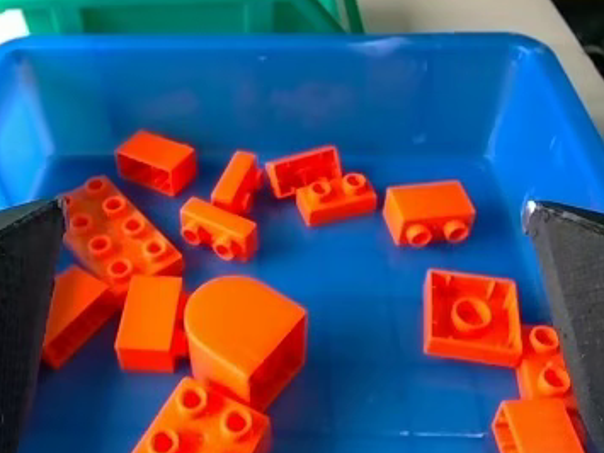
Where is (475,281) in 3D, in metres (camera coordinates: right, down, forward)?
(0.060, 0.019, 0.244)

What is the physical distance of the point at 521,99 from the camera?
0.282 m

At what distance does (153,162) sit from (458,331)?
139 millimetres

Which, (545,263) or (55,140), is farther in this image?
(55,140)

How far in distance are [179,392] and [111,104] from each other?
5.61 inches

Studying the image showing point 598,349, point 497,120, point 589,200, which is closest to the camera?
point 598,349

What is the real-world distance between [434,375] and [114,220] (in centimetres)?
13.3

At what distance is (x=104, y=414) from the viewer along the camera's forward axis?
0.215 meters

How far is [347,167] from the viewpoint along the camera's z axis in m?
0.303

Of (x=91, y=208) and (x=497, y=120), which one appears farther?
(x=497, y=120)

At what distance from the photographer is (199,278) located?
0.837 ft

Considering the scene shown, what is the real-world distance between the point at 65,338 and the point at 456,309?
0.437ft

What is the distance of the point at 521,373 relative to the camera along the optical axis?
0.229 metres

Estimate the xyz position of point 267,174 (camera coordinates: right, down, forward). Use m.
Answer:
(-0.015, -0.023, 0.297)

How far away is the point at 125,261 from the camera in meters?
0.244

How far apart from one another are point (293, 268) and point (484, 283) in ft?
0.227

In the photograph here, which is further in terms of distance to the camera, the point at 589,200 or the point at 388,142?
the point at 388,142

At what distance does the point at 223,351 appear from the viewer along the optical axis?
0.203 meters

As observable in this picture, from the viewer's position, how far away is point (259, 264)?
26.2 centimetres

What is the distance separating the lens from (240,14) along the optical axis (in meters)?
0.288

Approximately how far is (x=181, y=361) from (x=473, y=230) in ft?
0.421

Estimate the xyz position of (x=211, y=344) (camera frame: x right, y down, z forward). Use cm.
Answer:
(-2.8, 3.6, 20.4)

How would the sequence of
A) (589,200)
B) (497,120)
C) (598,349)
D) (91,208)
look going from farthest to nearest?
(497,120) > (91,208) > (589,200) > (598,349)
